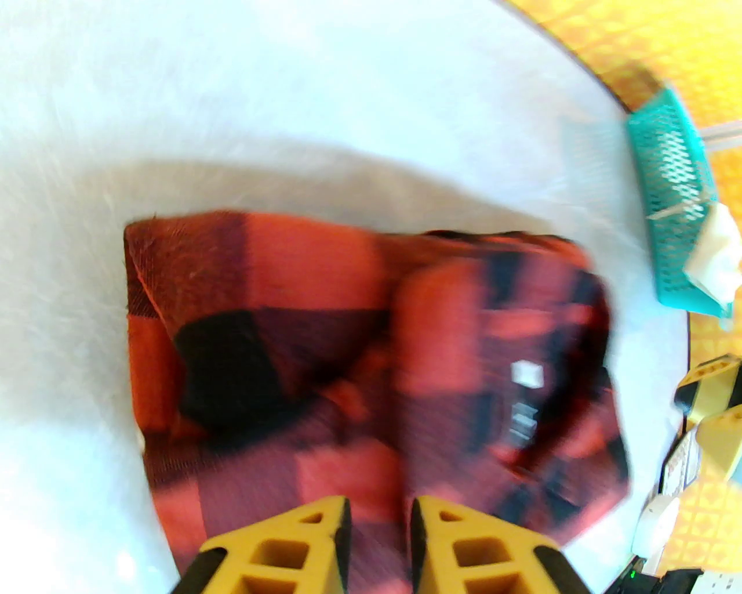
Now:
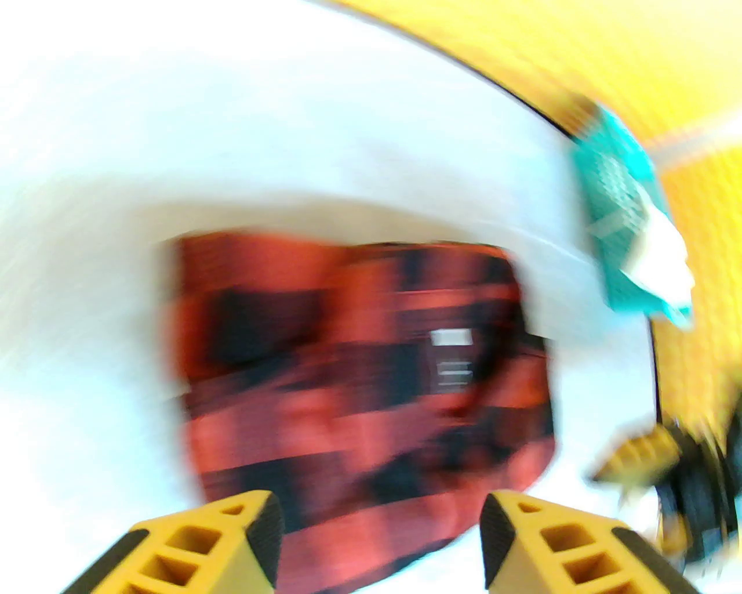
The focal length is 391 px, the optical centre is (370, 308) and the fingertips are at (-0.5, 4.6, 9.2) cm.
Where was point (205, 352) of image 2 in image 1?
[182, 399]
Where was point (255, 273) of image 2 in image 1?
[263, 283]
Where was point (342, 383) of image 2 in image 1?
[394, 442]
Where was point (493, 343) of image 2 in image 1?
[562, 377]
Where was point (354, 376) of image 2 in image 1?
[413, 433]
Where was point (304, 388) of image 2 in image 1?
[333, 451]
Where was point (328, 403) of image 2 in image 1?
[369, 470]
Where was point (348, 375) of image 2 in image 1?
[405, 431]
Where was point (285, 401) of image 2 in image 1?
[306, 468]
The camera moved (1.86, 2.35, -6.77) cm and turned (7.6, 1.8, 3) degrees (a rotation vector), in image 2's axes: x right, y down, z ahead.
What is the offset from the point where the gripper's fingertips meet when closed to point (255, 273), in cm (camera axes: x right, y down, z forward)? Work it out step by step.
Same point in image 1: (263, 283)
Lens distortion: small
Corrected for the turn = (263, 283) rotated by (-7.6, -1.8, -3) degrees = (250, 341)
Shift in y = 341 − 273 = 68 px
Pixels from centre = 341 − 308 = 33 px
Depth = (focal length × move down − pixels from centre × move ahead) / shift = (391 × 2.35 − 33 × (-6.77)) / 68 = (918.85 − (-223.41)) / 68 = 1142.26 / 68 = 16.8 cm
Right of the camera ≈ -5.1 cm
Down from the camera ≈ -1.6 cm
From the fingertips = (right, down, depth) − fingertips = (-5.1, -1.6, 16.8) − (-0.5, 4.6, 9.2) = (-4.6, -6.2, 7.6) cm
If I closed now, would that point be between the fingertips? no
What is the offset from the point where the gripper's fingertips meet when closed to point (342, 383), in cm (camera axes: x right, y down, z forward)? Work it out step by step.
Same point in image 1: (394, 442)
Lens distortion: small
Corrected for the turn = (394, 442) rotated by (-7.6, -1.8, -3) degrees = (391, 502)
Shift in y = 502 − 383 = 119 px
Pixels from centre = 502 − 308 = 194 px
Depth = (focal length × move down − pixels from centre × move ahead) / shift = (391 × 2.35 − 194 × (-6.77)) / 119 = (918.85 − (-1313.38)) / 119 = 2232.23 / 119 = 18.8 cm
Right of the camera = (x − centre x) × depth / focal length = (342 − 370) × 18.8 / 391 = -1.3 cm
Down from the camera = (y − centre y) × depth / focal length = (383 − 308) × 18.8 / 391 = 3.6 cm
From the fingertips = (right, down, depth) − fingertips = (-1.3, 3.6, 18.8) − (-0.5, 4.6, 9.2) = (-0.8, -1.0, 9.6) cm
If I closed now, would that point be between the fingertips? no
